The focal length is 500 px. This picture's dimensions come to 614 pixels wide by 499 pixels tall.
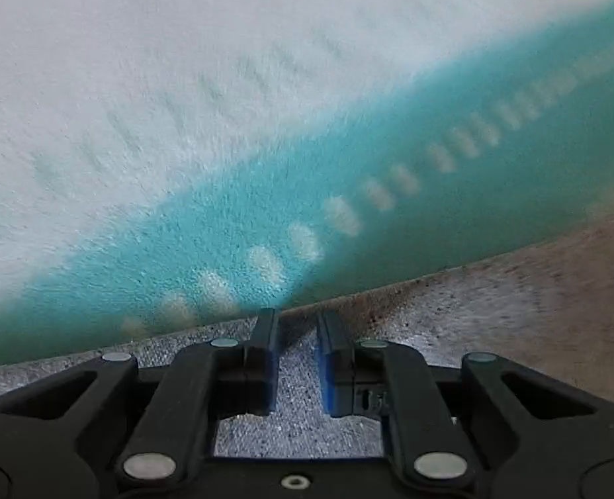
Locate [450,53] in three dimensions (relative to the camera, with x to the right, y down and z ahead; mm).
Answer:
(78, -104, 240)

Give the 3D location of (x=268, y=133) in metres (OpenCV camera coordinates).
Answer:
(-0.016, -0.048, 0.197)

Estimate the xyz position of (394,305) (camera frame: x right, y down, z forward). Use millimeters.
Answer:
(31, 20, 171)

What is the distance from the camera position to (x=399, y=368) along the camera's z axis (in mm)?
95

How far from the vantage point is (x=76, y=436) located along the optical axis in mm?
64

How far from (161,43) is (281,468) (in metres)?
0.20

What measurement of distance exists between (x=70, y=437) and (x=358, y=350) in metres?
0.07

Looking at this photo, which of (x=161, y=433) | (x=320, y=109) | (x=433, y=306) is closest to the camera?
(x=161, y=433)

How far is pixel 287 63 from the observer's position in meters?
0.21

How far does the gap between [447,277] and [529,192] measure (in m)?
0.07

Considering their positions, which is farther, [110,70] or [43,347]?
[110,70]

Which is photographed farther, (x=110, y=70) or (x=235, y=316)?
(x=110, y=70)

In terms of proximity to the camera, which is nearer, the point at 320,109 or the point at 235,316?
the point at 235,316

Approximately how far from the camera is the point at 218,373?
0.10m

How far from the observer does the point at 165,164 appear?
182mm

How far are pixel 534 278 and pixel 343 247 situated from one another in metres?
0.08

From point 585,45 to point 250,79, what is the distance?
241 mm

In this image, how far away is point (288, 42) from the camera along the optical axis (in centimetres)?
22.0

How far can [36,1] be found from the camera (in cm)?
20.3

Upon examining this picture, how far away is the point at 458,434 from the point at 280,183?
135 millimetres

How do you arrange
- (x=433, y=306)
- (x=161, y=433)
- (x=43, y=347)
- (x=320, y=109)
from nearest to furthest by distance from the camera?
(x=161, y=433), (x=43, y=347), (x=433, y=306), (x=320, y=109)

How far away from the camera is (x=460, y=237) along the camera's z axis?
19.6 cm

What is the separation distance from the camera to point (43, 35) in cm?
19.6
